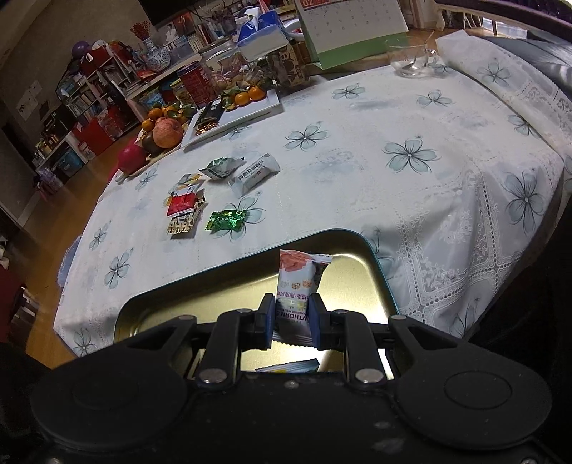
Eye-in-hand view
distance camera the spot at pixel (233, 176)
No need to be exact.
The camera is separated from the spot at pixel (233, 176) by 43 cm.
Say the depth of the spot at pixel (336, 185). No need to be exact.
The spot at pixel (336, 185) is at a depth of 34 cm.
How far is the white-and-orange packet near (298, 281) from where the picture was taken? No need to be exact.
The white-and-orange packet near (298, 281) lies at roughly 14 cm from the camera.
the spot at pixel (368, 283) vs the spot at pixel (69, 228), which is further away
As for the spot at pixel (368, 283) and the spot at pixel (69, 228), the farther away is the spot at pixel (69, 228).
Does the spot at pixel (267, 234) fall at a range of less than 14 cm from the camera?
No
Checking: how far is the spot at pixel (257, 339) from my camera right now? No need to be exact.
Looking through the camera, the spot at pixel (257, 339) is about 9 cm away.
